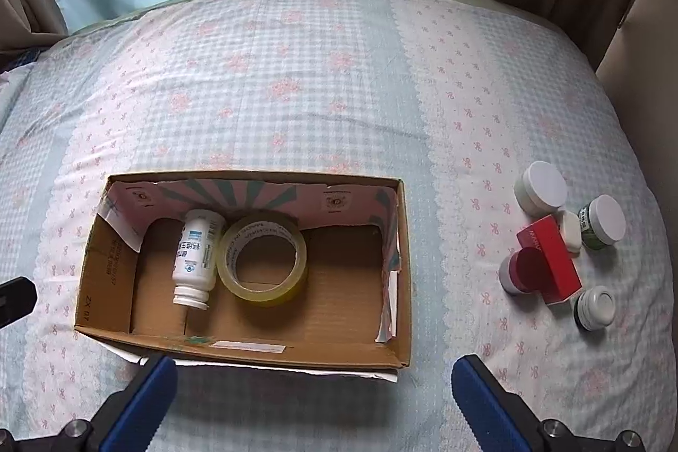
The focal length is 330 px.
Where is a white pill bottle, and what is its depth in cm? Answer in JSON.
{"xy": [198, 255], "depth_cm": 33.0}
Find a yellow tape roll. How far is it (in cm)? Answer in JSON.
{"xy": [263, 259], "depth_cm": 37.3}
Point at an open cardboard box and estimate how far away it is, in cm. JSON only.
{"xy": [237, 354], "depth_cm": 25.2}
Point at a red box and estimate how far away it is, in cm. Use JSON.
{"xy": [550, 259], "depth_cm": 31.7}
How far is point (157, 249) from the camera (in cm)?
37.8
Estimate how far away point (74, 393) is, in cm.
33.8
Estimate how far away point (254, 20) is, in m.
0.48
